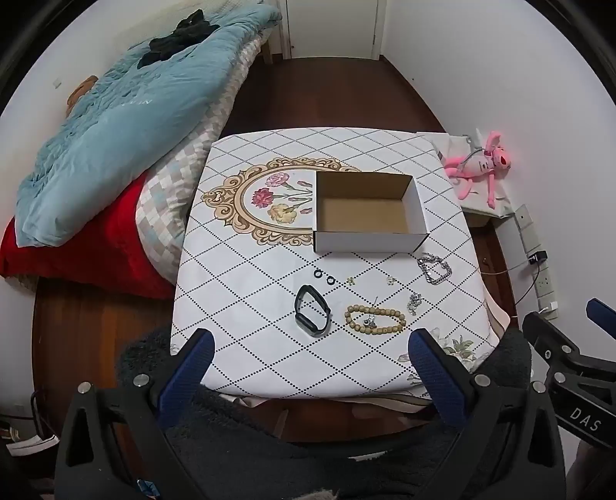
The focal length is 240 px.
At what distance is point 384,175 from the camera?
0.38m

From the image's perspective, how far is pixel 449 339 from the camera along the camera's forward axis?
33.0cm

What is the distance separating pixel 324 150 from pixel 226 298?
373 mm

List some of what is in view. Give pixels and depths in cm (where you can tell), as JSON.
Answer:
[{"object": "pink toy", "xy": [481, 165], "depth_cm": 70.2}, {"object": "bead bracelet", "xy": [375, 319]}, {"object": "desk", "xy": [239, 292], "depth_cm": 37.2}, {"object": "band", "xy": [312, 312]}, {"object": "chain", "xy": [435, 269]}, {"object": "floral medallion", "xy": [266, 200], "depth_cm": 43.9}]

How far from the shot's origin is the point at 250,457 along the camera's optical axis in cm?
22.8

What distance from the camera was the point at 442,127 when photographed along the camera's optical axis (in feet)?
3.51

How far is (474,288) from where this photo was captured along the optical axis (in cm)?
35.6

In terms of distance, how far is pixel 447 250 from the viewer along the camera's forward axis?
0.39 m

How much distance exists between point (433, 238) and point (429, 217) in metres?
0.05

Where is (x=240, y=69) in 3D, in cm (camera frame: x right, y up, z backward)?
(-30.7, 85.6, -76.1)

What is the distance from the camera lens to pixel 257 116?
1217mm

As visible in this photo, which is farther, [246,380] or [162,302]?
[162,302]

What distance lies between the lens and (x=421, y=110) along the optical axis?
4.070 feet

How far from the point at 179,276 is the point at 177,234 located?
112 millimetres

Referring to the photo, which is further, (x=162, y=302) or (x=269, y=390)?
(x=162, y=302)

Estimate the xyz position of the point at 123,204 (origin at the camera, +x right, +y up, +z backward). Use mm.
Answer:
(-402, 122, -382)

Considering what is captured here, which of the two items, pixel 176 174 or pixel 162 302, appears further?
pixel 162 302

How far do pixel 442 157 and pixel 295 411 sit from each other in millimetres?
920
